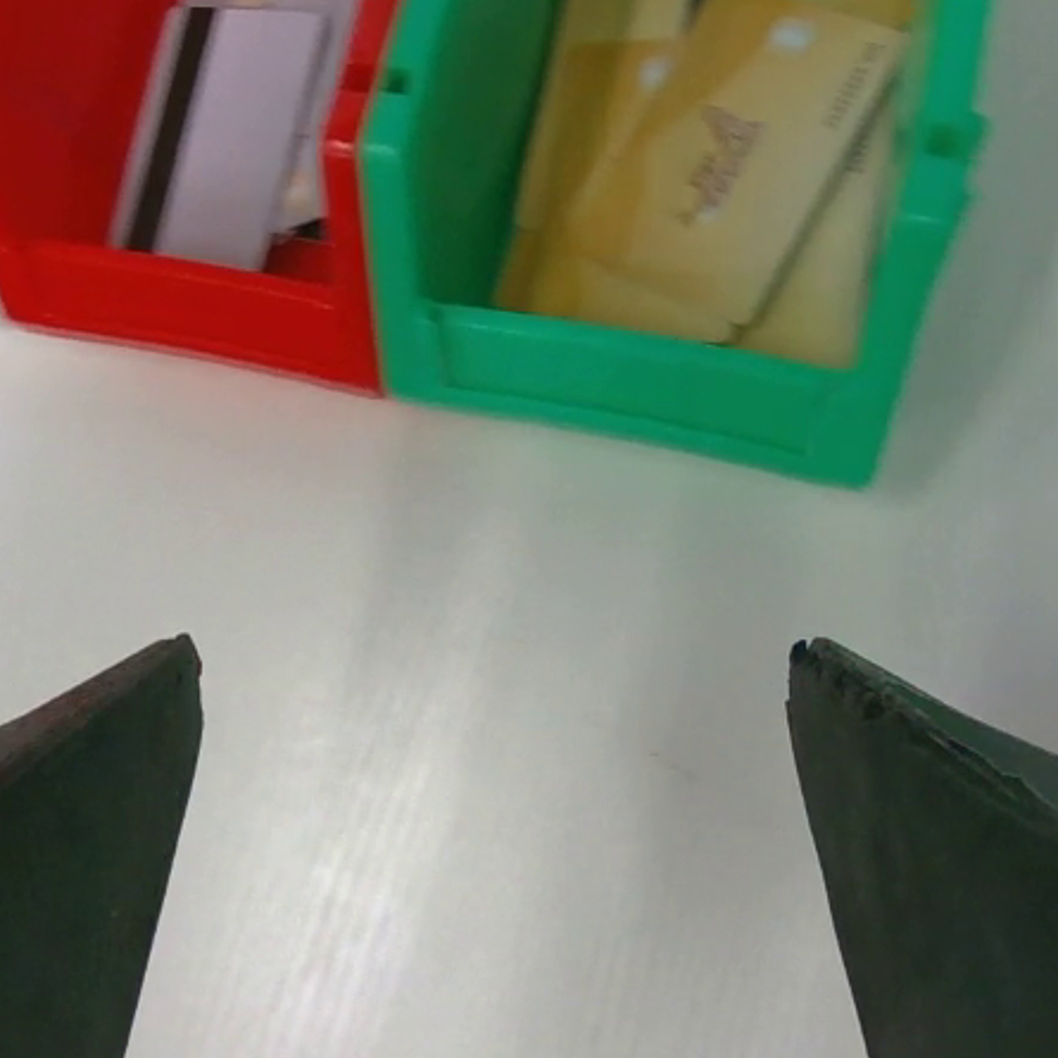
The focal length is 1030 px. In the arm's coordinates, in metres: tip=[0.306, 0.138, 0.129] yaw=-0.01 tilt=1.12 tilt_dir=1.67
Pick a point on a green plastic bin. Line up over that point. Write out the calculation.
Green plastic bin: pixel (740, 407)
Spot straight below the gripper: (599, 706)
Gap right in the picture ≈ 0.038 m
Gap up in the picture ≈ 0.065 m
Picture right, in the arm's axes = (cos(yaw), sin(yaw)) = (cos(-0.01), sin(-0.01)) = (1.000, -0.010)
Picture up, in the arm's axes = (-sin(yaw), cos(yaw)) = (0.010, 1.000)
Move = gap right × picture right + gap up × picture up = 0.038 × (1.000, -0.010) + 0.065 × (0.010, 1.000) = (0.039, 0.065) m
Goal = tip + move = (0.306, 0.138) + (0.039, 0.065) = (0.345, 0.203) m
Distance to move = √(0.039² + 0.065²) = 0.076 m
Lined up to begin with (within 0.02 m)? 0.076 ≥ 0.02, so no
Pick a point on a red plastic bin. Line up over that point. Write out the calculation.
Red plastic bin: pixel (48, 39)
Spot straight below the gripper: (599, 706)
Gap right in the picture ≈ -0.139 m
Gap up in the picture ≈ 0.177 m
Picture right, in the arm's axes = (cos(yaw), sin(yaw)) = (cos(-0.01), sin(-0.01)) = (1.000, -0.010)
Picture up, in the arm's axes = (-sin(yaw), cos(yaw)) = (0.010, 1.000)
Move = gap right × picture right + gap up × picture up = -0.139 × (1.000, -0.010) + 0.177 × (0.010, 1.000) = (-0.137, 0.178) m
Goal = tip + move = (0.306, 0.138) + (-0.137, 0.178) = (0.169, 0.316) m
Distance to move = √((-0.137)² + 0.178²) = 0.225 m
Lined up to begin with (within 0.02 m)? 0.225 ≥ 0.02, so no
